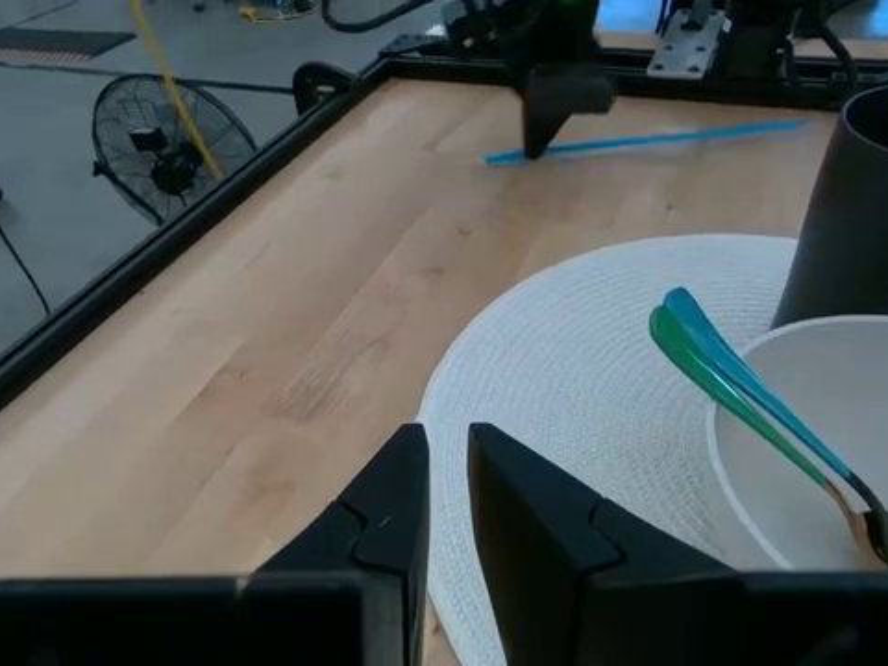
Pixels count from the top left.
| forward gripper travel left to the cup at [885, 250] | 0.147 meters |
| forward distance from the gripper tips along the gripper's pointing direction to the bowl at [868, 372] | 0.130 meters |
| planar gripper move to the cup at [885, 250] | right 0.195 meters and up 0.006 meters |
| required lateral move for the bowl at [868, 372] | right |
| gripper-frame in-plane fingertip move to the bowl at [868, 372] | right 0.189 meters and down 0.041 meters |
